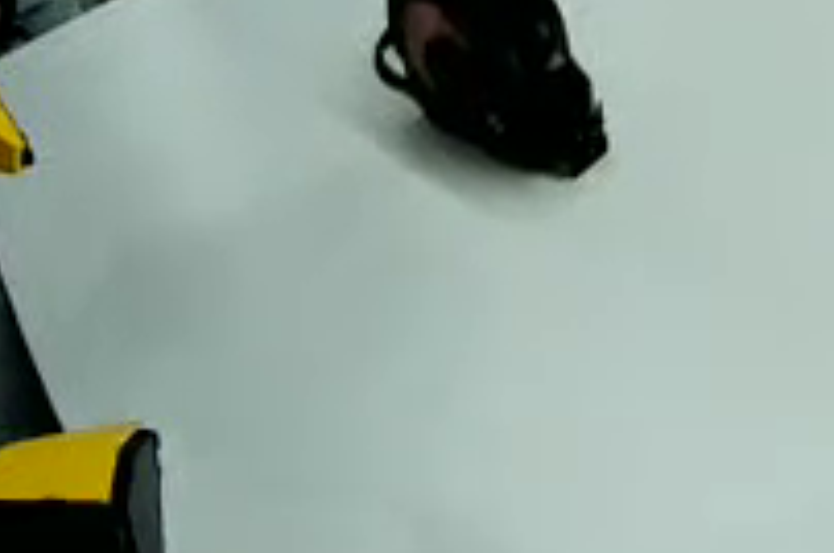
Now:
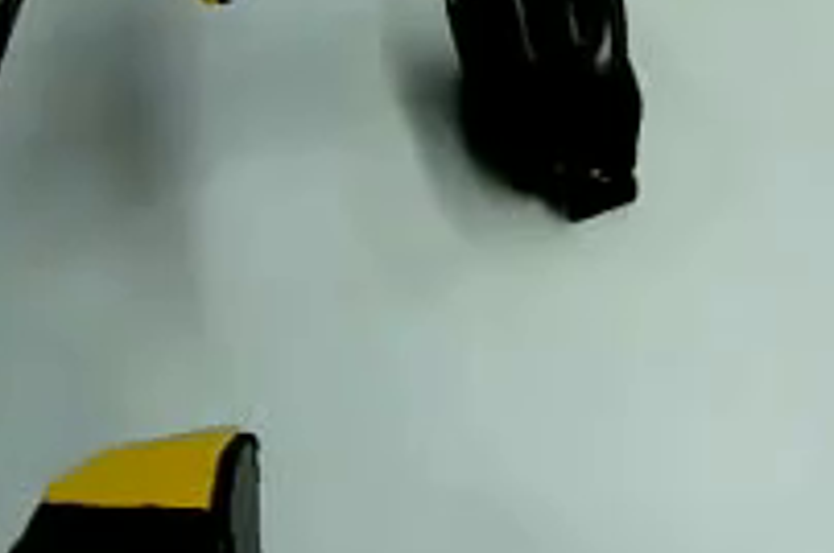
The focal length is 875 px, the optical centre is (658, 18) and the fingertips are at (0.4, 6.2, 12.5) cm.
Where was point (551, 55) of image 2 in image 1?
[527, 63]
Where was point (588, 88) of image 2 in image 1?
[553, 81]
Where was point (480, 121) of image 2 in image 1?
[467, 138]
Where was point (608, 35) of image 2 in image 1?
[555, 42]
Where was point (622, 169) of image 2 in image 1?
[595, 130]
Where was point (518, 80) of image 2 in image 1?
[509, 88]
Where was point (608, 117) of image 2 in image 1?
[574, 97]
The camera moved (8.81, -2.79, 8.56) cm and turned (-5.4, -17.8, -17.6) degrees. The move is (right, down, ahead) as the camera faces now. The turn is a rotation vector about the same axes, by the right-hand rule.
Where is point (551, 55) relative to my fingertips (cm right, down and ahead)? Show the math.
Match in image 1: (527, 63)
Lens distortion: small
With the camera's turn undone = (527, 63) rotated by (5.4, 17.8, 17.6) degrees = (802, -19)
Parallax in x = 802 - 551 = 251 px
Pixels from centre = 802 - 658 = 144 px
Depth = (focal length * move right - pixels from centre * move ahead) / parallax = (875 * 8.81 - 144 * 8.56) / 251 = (7708.75 - 1232.64) / 251 = 6476.11 / 251 = 25.8 cm
Right of the camera = (x - centre x) * depth / focal length = (551 - 658) * 25.8 / 875 = -3.2 cm
Down from the camera = (y - centre y) * depth / focal length = (55 - 18) * 25.8 / 875 = 1.1 cm
Offset = (right, down, depth) - fingertips = (-3.2, 1.1, 25.8) - (0.4, 6.2, 12.5) = (-3.6, -5.1, 13.3) cm
Is that point where the fingertips would close? no
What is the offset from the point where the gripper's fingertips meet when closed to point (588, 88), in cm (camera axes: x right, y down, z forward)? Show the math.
Match in image 1: (553, 81)
Lens distortion: small
With the camera's turn undone = (553, 81) rotated by (5.4, 17.8, 17.6) degrees = (822, 6)
Parallax in x = 822 - 588 = 234 px
Pixels from centre = 822 - 658 = 164 px
Depth = (focal length * move right - pixels from centre * move ahead) / parallax = (875 * 8.81 - 164 * 8.56) / 234 = (7708.75 - 1403.84) / 234 = 6304.91 / 234 = 26.9 cm
Right of the camera = (x - centre x) * depth / focal length = (588 - 658) * 26.9 / 875 = -2.2 cm
Down from the camera = (y - centre y) * depth / focal length = (88 - 18) * 26.9 / 875 = 2.2 cm
Offset = (right, down, depth) - fingertips = (-2.2, 2.2, 26.9) - (0.4, 6.2, 12.5) = (-2.6, -4.0, 14.4) cm
Is that point where the fingertips would close? no
